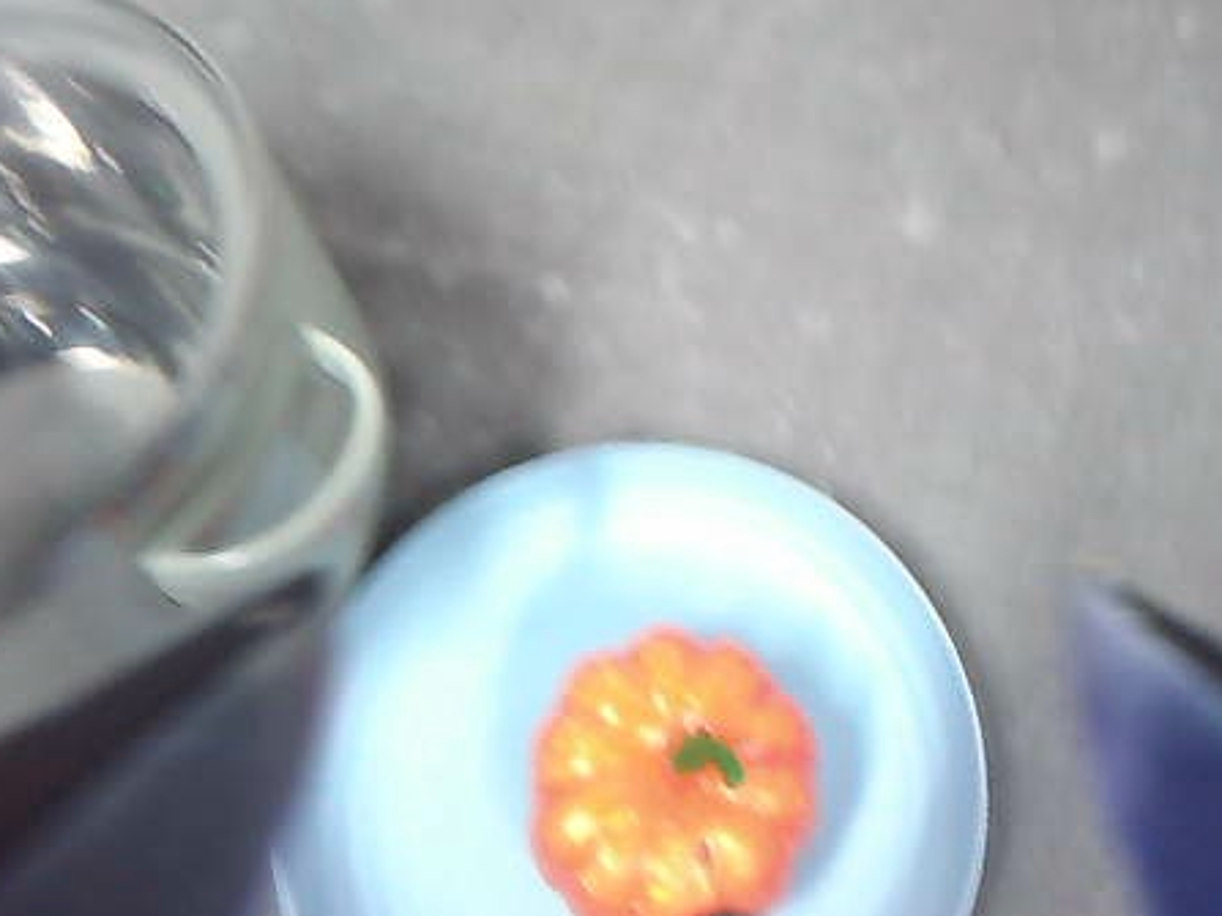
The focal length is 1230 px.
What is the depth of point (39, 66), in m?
0.380
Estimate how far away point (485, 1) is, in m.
0.568
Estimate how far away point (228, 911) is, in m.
0.106
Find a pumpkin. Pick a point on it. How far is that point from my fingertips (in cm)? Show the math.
Where the fingertips would meet: pixel (704, 600), depth ≈ 13.4 cm
Pumpkin: pixel (676, 786), depth ≈ 31.3 cm
Forward = object depth - fingertip depth = 31.3 - 13.4 = 17.9 cm
Right of the fingertips ≈ -0.7 cm
Down from the fingertips ≈ 8.2 cm
Distance = sqrt(forward^2 + right^2 + down^2) = sqrt(17.9^2 + (-0.7)^2 + 8.2^2) = 19.7 cm
